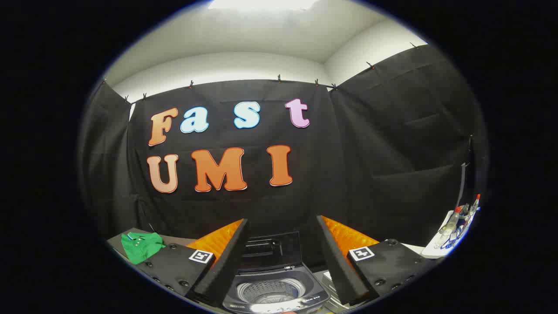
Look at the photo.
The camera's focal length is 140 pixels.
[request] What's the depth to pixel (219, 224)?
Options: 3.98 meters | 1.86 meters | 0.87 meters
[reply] 0.87 meters
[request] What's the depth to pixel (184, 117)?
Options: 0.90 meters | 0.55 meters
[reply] 0.90 meters
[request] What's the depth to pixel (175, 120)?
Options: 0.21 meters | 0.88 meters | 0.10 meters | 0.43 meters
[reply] 0.88 meters
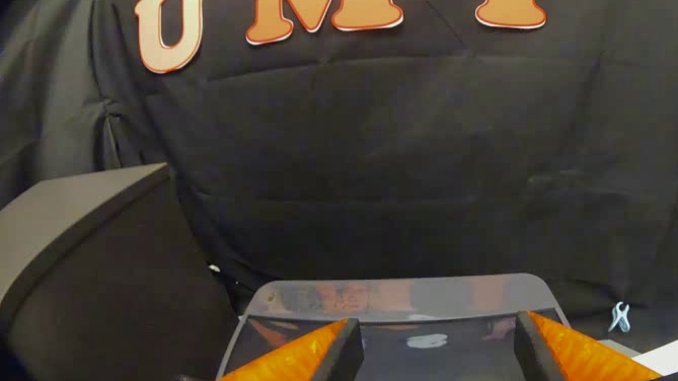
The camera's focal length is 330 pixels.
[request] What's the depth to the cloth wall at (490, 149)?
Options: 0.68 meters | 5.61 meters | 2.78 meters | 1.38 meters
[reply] 0.68 meters
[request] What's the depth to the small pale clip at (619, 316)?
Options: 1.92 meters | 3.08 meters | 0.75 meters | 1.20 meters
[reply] 0.75 meters
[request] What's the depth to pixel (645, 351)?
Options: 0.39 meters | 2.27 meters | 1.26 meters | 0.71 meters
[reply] 0.71 meters
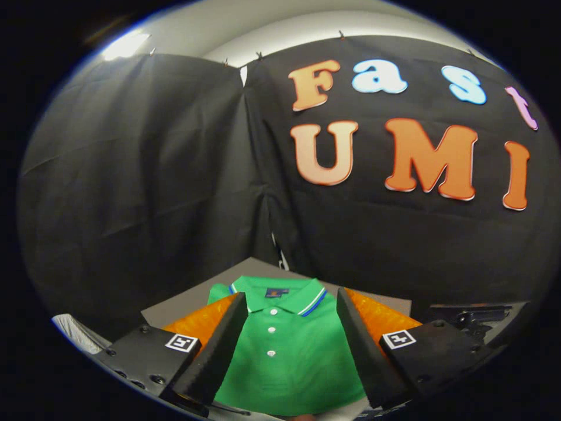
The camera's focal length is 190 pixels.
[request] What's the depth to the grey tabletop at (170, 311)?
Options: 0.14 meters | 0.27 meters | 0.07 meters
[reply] 0.27 meters
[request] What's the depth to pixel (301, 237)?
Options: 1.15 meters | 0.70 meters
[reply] 1.15 meters
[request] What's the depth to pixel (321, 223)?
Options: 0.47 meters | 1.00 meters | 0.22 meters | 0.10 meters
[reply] 1.00 meters
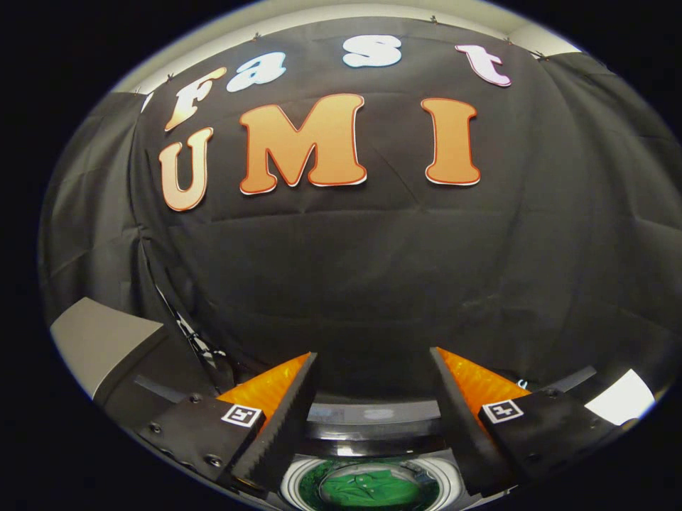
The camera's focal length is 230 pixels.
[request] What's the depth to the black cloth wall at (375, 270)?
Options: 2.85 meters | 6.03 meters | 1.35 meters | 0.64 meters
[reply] 0.64 meters
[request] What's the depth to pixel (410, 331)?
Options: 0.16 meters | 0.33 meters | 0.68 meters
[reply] 0.68 meters
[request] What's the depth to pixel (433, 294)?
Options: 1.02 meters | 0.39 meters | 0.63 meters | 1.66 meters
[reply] 0.63 meters
